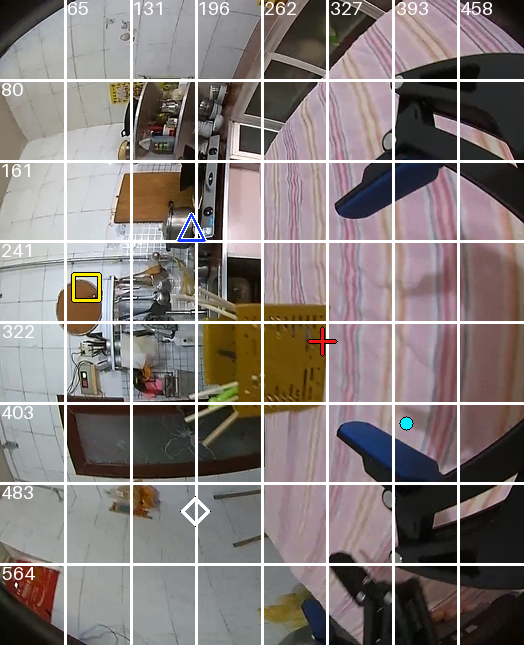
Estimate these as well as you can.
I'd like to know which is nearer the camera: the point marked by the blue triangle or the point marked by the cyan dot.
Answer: the point marked by the cyan dot
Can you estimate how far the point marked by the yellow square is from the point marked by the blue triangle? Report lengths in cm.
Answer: around 85.8 centimetres
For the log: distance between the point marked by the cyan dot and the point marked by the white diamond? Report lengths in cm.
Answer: around 187.6 centimetres
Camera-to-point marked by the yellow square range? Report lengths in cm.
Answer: around 133.6 centimetres
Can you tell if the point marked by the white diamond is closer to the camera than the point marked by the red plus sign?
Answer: no
